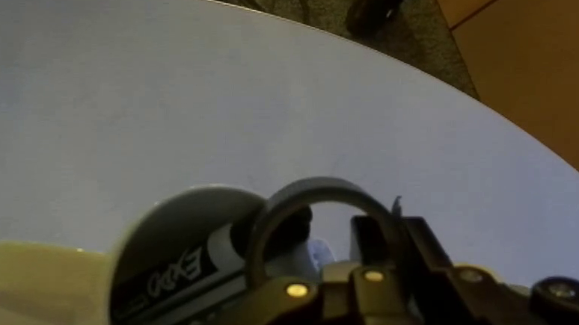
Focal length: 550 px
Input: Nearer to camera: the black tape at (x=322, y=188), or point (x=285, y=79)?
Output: The black tape at (x=322, y=188) is closer to the camera.
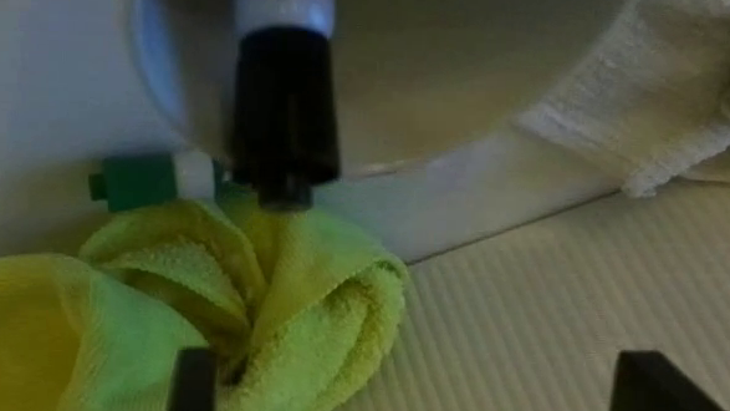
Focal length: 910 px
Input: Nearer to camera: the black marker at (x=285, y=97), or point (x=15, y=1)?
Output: The black marker at (x=285, y=97) is closer to the camera.
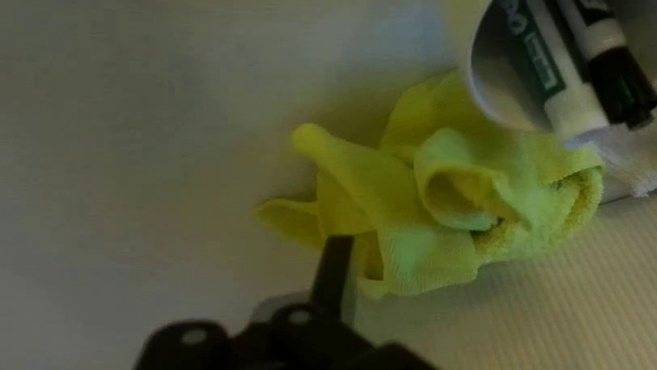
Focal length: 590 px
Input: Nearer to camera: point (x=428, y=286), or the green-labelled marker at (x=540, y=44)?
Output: The green-labelled marker at (x=540, y=44) is closer to the camera.
